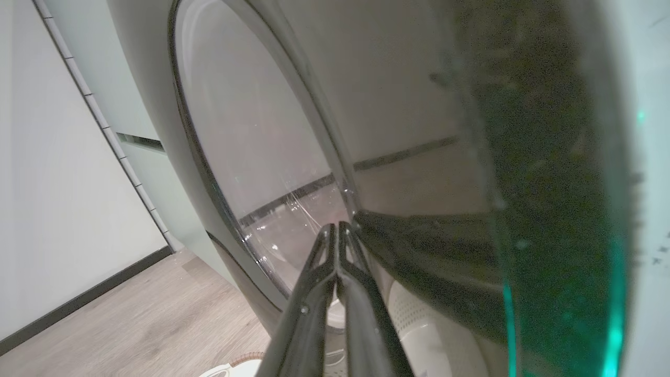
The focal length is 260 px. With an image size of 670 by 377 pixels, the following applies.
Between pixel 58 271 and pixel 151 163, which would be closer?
pixel 151 163

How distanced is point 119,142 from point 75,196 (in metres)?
0.234

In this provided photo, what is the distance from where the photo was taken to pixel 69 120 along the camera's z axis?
0.797 metres

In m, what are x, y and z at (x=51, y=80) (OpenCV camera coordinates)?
(-0.875, -0.342, 0.742)

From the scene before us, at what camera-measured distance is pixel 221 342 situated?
0.673 metres

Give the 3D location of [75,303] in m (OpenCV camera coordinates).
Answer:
(-0.933, 0.411, 0.880)

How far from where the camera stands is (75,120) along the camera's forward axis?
2.639ft

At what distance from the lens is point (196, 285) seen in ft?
2.914

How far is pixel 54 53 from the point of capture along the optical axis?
73.2 cm

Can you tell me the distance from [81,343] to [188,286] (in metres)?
0.331

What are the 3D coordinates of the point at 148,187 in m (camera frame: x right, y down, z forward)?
(-0.626, -0.008, 0.858)

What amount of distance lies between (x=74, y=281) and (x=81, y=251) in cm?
11.9

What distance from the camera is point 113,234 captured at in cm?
94.2

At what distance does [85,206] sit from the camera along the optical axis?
33.96 inches

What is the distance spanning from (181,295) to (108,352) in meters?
0.231

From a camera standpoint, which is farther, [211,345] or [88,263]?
[88,263]

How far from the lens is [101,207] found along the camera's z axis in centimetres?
90.1

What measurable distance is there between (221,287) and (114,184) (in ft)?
1.818

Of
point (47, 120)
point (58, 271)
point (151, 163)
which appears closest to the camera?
point (151, 163)

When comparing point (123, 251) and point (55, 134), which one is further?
point (123, 251)

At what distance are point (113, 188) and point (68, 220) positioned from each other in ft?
0.547

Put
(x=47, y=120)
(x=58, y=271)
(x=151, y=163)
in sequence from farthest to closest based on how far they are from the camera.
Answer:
(x=58, y=271), (x=47, y=120), (x=151, y=163)

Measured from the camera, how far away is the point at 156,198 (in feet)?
2.862
